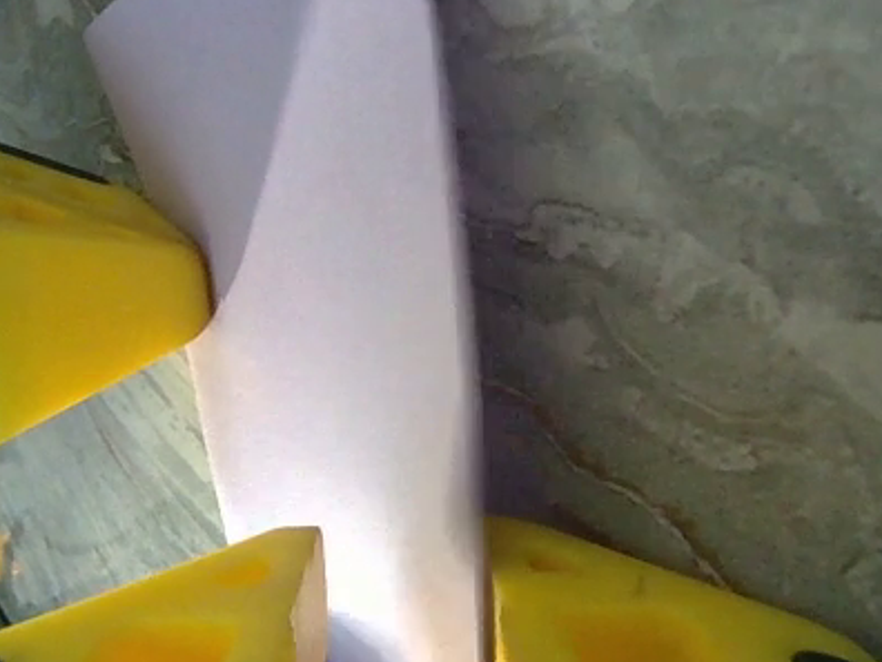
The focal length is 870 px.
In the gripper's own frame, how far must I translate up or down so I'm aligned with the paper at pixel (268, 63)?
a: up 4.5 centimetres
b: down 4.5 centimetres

a

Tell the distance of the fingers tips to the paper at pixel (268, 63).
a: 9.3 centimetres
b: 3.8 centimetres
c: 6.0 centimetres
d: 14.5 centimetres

c

